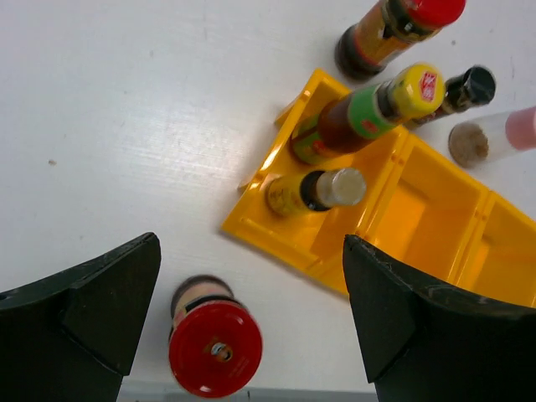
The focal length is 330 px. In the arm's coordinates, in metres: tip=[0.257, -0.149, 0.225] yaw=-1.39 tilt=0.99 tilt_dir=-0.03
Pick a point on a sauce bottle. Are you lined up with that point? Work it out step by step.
Sauce bottle: pixel (350, 121)
Where the gripper would land if lowered vertically: (197, 233)
Offset right in the image ≈ 0.105 m
Offset up in the image ≈ 0.092 m
Image right, in the arm's axes = (cos(yaw), sin(yaw)) = (cos(-1.39), sin(-1.39)) = (0.180, -0.984)
Image up, in the arm's axes = (-sin(yaw), cos(yaw)) = (0.984, 0.180)
Move = offset right × image right + offset up × image up = 0.105 × (0.180, -0.984) + 0.092 × (0.984, 0.180) = (0.109, -0.087) m
Target = tip + move = (0.257, -0.149) + (0.109, -0.087) = (0.366, -0.236) m
Distance to move = √(0.109² + (-0.087)²) = 0.139 m
Lined up (within 0.02 m)? 0.139 ≥ 0.02, so no
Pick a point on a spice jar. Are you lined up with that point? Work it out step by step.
Spice jar: pixel (487, 138)
Where the gripper would land if lowered vertically: (197, 233)
Offset right in the image ≈ 0.339 m
Offset up in the image ≈ 0.116 m
Image right, in the arm's axes = (cos(yaw), sin(yaw)) = (cos(-1.39), sin(-1.39)) = (0.180, -0.984)
Image up, in the arm's axes = (-sin(yaw), cos(yaw)) = (0.984, 0.180)
Move = offset right × image right + offset up × image up = 0.339 × (0.180, -0.984) + 0.116 × (0.984, 0.180) = (0.175, -0.313) m
Target = tip + move = (0.257, -0.149) + (0.175, -0.313) = (0.432, -0.462) m
Distance to move = √(0.175² + (-0.313)²) = 0.359 m
Lined up (within 0.02 m)? 0.359 ≥ 0.02, so no
